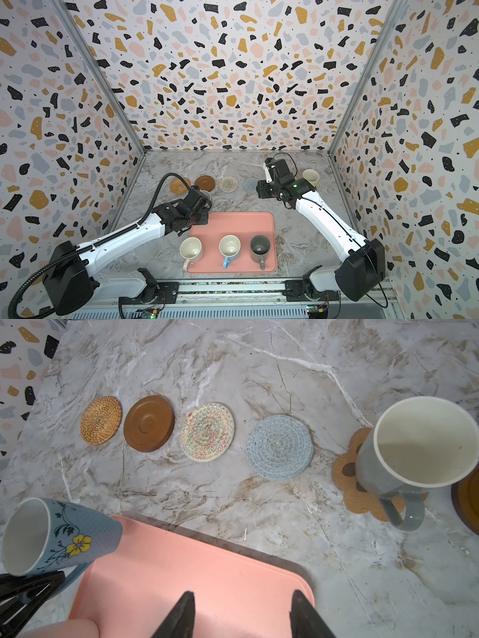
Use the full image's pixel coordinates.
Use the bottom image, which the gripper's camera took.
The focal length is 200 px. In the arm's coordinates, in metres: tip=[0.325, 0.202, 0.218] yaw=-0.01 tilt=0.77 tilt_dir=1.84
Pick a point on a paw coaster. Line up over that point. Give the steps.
Paw coaster: at (345, 468)
Spot straight below the gripper: (277, 563)
Offset right in the image ≈ 0.104 m
Offset up in the image ≈ 0.124 m
Image right, in the arm's axes = (cos(yaw), sin(yaw)) = (cos(-0.01), sin(-0.01)) = (1.000, -0.010)
Image up, in the arm's axes = (-sin(yaw), cos(yaw)) = (0.010, 1.000)
Move = offset right * image right + offset up * image up = 0.104 * (1.000, -0.010) + 0.124 * (0.010, 1.000) = (0.105, 0.123) m
New position = tip + move = (0.325, 0.202) + (0.105, 0.123) = (0.430, 0.325) m
Distance to move = sqrt(0.105^2 + 0.123^2) = 0.162 m
Lined up to begin with (within 0.02 m)? 0.162 >= 0.02, so no
